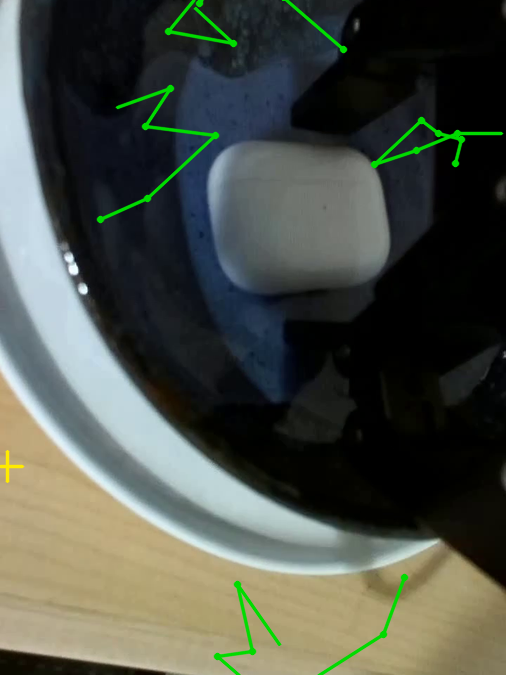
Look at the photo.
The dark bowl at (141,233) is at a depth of 13.5cm.
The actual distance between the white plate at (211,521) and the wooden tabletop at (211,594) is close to 3.0cm.
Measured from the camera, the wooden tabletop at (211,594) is 16.0cm away.
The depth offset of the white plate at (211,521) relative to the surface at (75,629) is -2.2cm.
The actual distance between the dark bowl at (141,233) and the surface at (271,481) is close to 7.4cm.
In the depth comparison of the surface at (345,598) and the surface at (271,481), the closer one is the surface at (271,481).
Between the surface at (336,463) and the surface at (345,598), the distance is 6.4cm.
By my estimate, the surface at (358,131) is 17.4cm from the camera.
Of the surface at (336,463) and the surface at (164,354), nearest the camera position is the surface at (164,354).
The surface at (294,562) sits 15.4cm from the camera.
